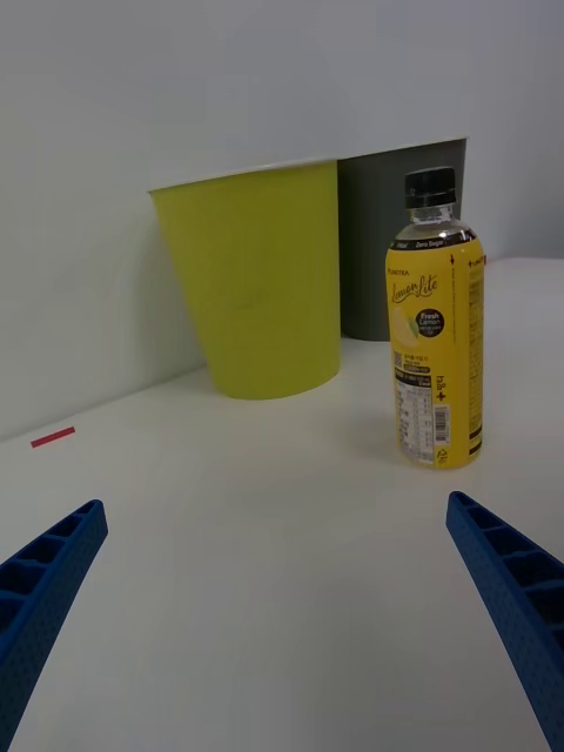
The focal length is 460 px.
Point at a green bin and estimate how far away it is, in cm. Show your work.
Location: (259, 282)
Edge pixels: (242, 174), (283, 396)
Apparent size = sqrt((283 - 242)**2 + (396 - 174)**2) = 226 px
Actual size ~ 22.6 cm
Depth = focal length * actual size / apparent size = 460 * 22.6 / 226 = 46.0 cm
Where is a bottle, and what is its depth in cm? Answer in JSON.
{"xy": [435, 334], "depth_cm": 30.1}
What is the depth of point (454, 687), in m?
0.194
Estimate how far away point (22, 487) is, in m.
0.425
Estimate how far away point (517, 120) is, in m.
0.845
